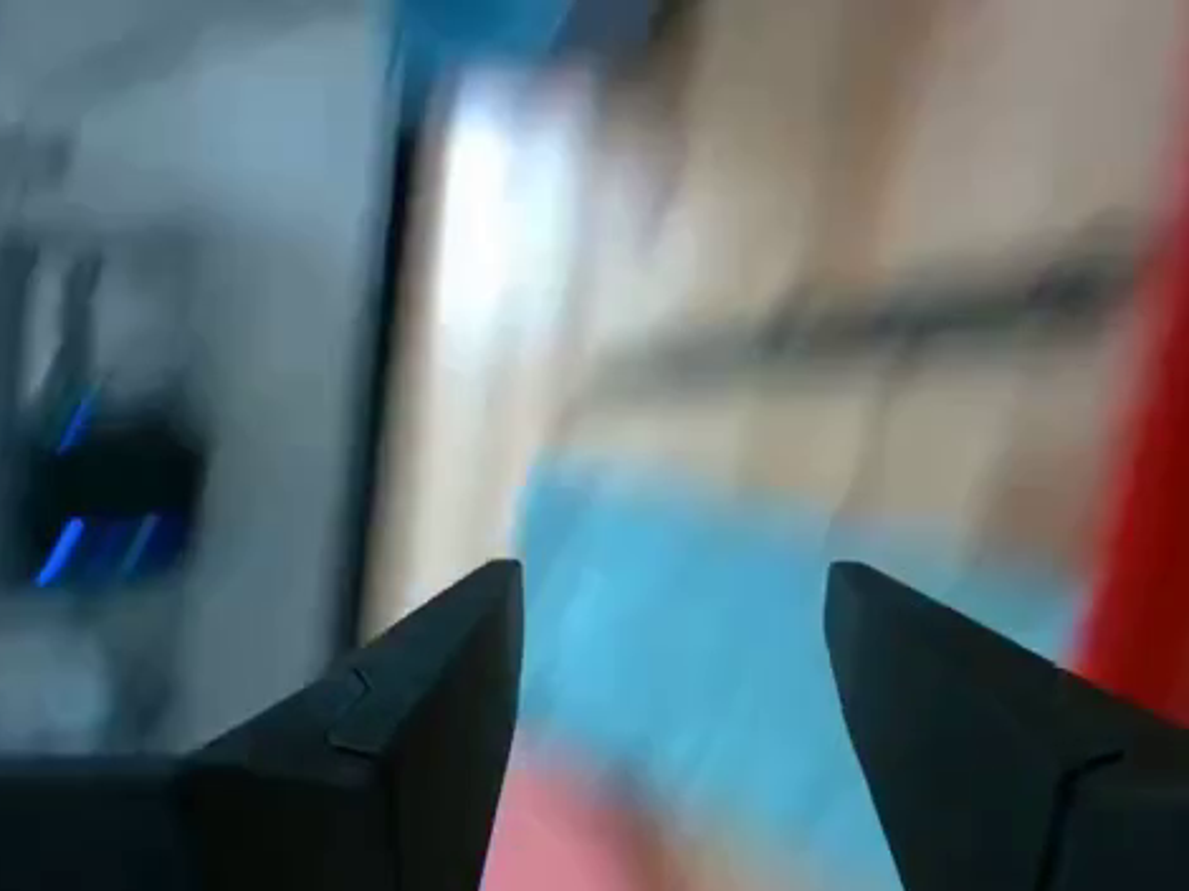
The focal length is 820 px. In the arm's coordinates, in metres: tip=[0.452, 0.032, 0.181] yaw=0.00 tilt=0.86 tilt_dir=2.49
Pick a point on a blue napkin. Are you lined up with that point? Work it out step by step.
Blue napkin: pixel (709, 634)
Where the gripper would land if it went straight down: (1055, 582)
Gap right in the image ≈ -0.120 m
Gap up in the image ≈ -0.020 m
Image right, in the arm's axes = (cos(yaw), sin(yaw)) = (cos(0.00), sin(0.00)) = (1.000, 0.000)
Image up, in the arm's axes = (-sin(yaw), cos(yaw)) = (0.000, 1.000)
Move = gap right * image right + gap up * image up = -0.120 * (1.000, 0.000) + (-0.020) * (0.000, 1.000) = (-0.120, -0.020) m
Goal = tip + move = (0.452, 0.032) + (-0.120, -0.020) = (0.332, 0.012) m
Length of the move = sqrt((-0.120)^2 + (-0.020)^2) = 0.122 m
Lined up (within 0.02 m)? 0.122 >= 0.02, so no
